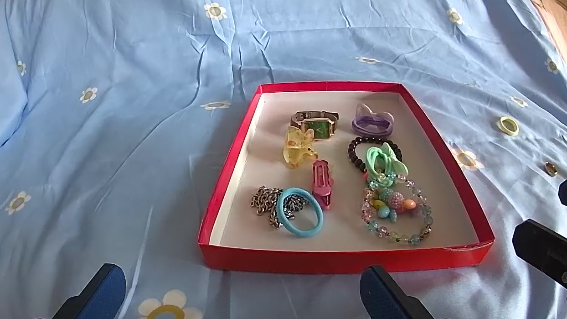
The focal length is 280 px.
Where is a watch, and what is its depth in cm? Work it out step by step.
Pixel: (322, 122)
Endpoints: (292, 125), (336, 125)
Span in pixels = 336 - 292 = 44 px
Physical span: about 5.0 cm
Depth = focal length * physical span / span in pixels = 280 * 5.0 / 44 = 31.8 cm
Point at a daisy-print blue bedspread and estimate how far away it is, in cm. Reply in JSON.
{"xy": [72, 95], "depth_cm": 54.0}
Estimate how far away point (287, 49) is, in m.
0.517
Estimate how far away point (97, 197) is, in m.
0.263
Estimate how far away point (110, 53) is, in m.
0.531
